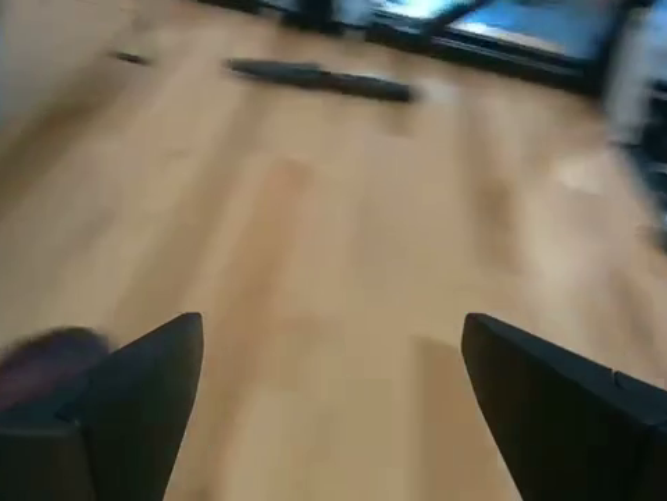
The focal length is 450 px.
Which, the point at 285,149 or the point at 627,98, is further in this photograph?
the point at 627,98

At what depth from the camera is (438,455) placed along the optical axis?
0.225 meters

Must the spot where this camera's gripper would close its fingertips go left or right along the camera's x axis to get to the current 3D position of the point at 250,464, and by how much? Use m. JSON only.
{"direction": "left", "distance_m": 0.040}

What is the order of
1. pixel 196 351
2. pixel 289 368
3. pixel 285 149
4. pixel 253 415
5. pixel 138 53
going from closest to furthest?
pixel 196 351 < pixel 253 415 < pixel 289 368 < pixel 285 149 < pixel 138 53

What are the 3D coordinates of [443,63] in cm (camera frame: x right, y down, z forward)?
(14.0, -23.9, 58.7)

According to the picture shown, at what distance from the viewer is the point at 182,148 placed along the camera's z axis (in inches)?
13.84

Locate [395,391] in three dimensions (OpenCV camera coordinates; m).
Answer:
(0.033, 0.076, 0.244)

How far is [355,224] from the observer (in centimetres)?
33.1

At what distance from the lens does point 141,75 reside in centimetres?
41.4

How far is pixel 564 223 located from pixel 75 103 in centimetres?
42.3

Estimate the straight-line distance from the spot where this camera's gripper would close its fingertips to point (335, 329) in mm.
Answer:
156

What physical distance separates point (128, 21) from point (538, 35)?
0.541 m

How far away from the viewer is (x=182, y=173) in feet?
1.082

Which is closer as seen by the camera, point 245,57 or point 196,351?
point 196,351

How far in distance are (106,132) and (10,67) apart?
2.94 inches

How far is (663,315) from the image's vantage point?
0.337 m

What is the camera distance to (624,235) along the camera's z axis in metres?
0.398

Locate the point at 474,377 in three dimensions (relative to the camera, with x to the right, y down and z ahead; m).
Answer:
(0.031, 0.029, 0.103)

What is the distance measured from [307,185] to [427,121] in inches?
7.13

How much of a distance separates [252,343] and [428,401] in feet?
0.329

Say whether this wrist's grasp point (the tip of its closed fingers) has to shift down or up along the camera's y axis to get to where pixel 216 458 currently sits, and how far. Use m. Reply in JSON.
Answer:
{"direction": "down", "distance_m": 0.074}

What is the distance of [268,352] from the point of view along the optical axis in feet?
0.795

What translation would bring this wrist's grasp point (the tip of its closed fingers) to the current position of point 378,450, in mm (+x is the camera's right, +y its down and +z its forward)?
(20, 77, 110)

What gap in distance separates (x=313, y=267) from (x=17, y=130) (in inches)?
8.06

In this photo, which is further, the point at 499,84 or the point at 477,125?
the point at 499,84

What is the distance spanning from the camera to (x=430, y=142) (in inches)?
17.24

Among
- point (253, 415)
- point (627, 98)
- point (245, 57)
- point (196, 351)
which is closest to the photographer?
point (196, 351)
